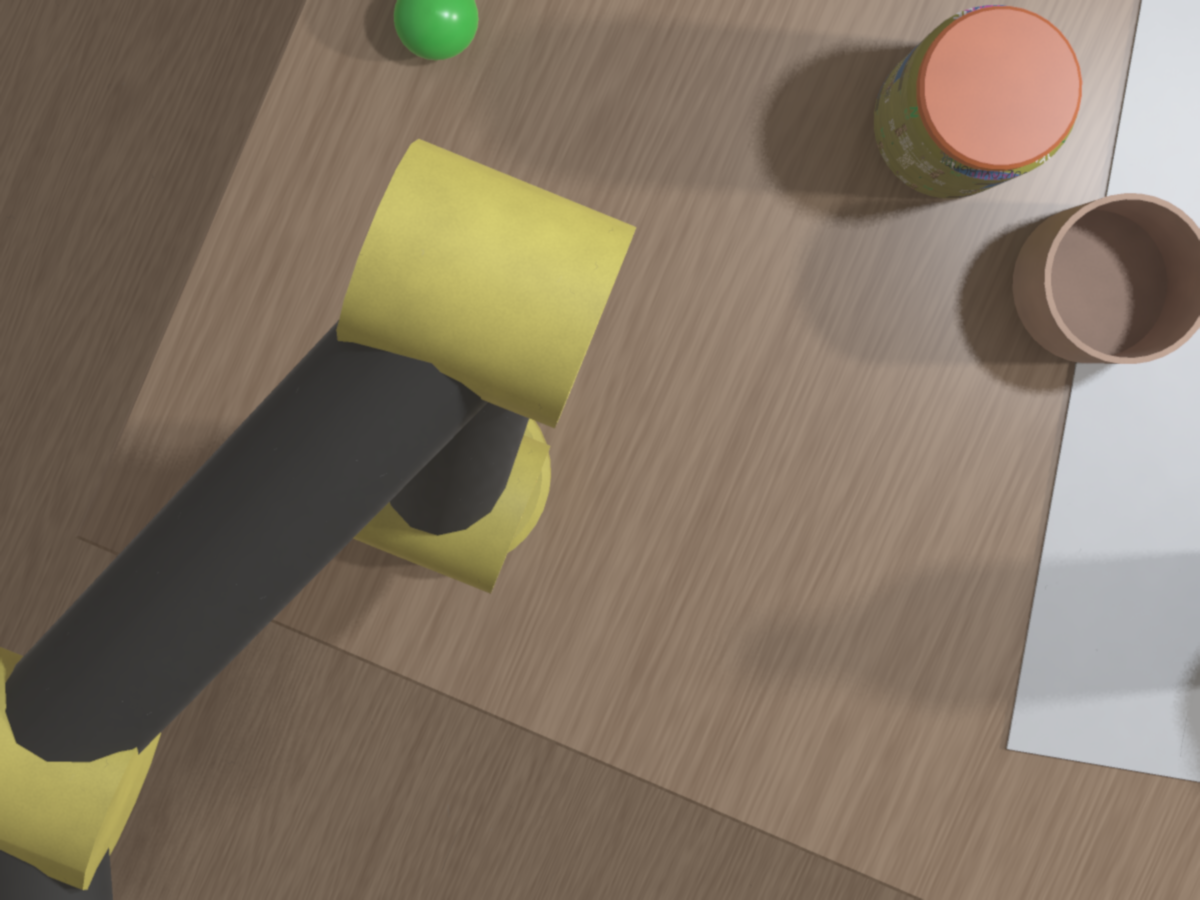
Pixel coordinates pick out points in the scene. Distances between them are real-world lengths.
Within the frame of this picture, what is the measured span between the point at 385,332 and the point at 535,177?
440 millimetres

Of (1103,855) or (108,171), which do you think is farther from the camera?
(108,171)

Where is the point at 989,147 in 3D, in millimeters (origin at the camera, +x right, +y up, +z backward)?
(176, 137, -1004)

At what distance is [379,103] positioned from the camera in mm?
1149

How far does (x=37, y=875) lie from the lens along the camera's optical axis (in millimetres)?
823

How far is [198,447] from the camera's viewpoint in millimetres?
1156

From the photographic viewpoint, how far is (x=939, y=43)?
3.286 feet

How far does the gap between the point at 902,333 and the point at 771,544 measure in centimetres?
13.0

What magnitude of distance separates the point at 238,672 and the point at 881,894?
58.5 centimetres

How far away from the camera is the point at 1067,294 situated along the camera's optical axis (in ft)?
3.764

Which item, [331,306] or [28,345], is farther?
[28,345]

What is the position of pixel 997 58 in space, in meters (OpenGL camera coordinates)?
(0.180, 0.177, -1.002)

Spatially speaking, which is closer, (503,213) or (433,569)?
(503,213)

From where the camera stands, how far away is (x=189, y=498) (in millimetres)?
775

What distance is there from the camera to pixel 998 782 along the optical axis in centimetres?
116.5

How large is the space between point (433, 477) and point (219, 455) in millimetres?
138

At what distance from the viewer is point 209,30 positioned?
1.877m

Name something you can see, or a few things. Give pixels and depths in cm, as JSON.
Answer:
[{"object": "jar", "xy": [978, 102], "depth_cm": 100.3}]
